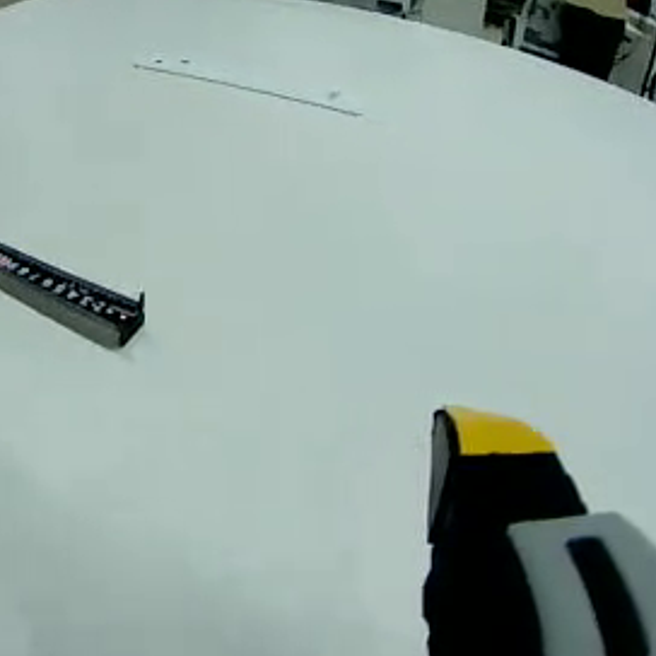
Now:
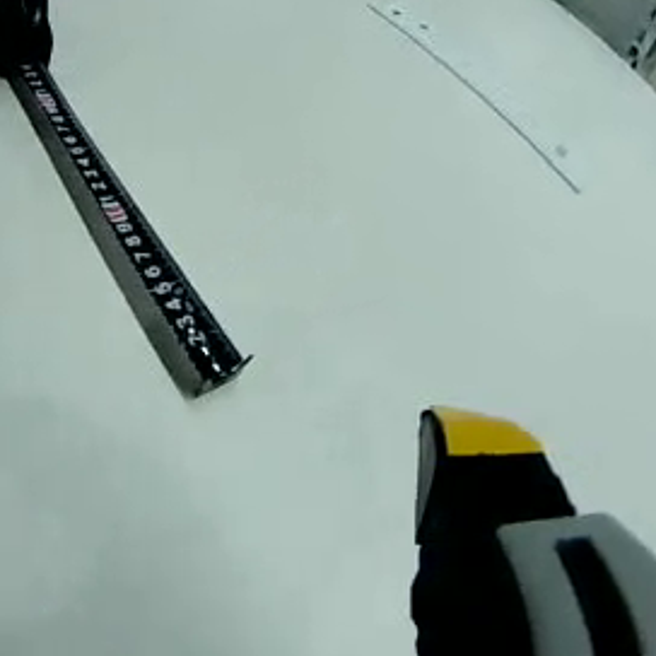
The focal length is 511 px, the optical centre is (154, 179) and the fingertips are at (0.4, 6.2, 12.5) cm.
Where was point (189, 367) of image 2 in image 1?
[103, 327]
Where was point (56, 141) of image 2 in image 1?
out of view
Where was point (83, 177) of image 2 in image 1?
out of view
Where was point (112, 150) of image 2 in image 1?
out of view
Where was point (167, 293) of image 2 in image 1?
[64, 290]
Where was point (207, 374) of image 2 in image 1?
[119, 324]
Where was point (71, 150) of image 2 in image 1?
out of view
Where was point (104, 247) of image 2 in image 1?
[5, 286]
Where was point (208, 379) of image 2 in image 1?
[121, 328]
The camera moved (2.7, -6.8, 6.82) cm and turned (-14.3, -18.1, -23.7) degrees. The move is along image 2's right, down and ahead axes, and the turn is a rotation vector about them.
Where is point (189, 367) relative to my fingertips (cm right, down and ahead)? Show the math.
Match in image 1: (103, 327)
Lens distortion: small
Corrected for the turn = (103, 327) rotated by (14.3, 18.1, 23.7) degrees = (233, 200)
Disparity in y = 200 - 367 = -167 px
Pixels from centre = 200 - 179 = 21 px
Depth = (focal length * move down - pixels from centre * move ahead) / disparity = (511 * (-6.8) - 21 * 6.82) / (-167) = (-3474.8 - 143.22) / (-167) = -3618.02 / (-167) = 21.7 cm
Right of the camera: about 1.6 cm
Down from the camera: about 8.4 cm
Offset = (right, down, depth) - fingertips = (1.6, 8.4, 21.7) - (0.4, 6.2, 12.5) = (1.2, 2.2, 9.2) cm
Between the fingers? no
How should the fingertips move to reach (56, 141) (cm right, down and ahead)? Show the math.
Match in image 1: out of view, so can't triangulate
Estimated depth: about 29.7 cm
Right of the camera = (x - centre x) * depth / focal length = (56 - 154) * 29.7 / 511 = -5.7 cm
Down from the camera = (y - centre y) * depth / focal length = (141 - 179) * 29.7 / 511 = -2.2 cm
Offset = (right, down, depth) - fingertips = (-5.7, -2.2, 29.7) - (0.4, 6.2, 12.5) = (-6.1, -8.4, 17.2) cm
Between the fingers? no
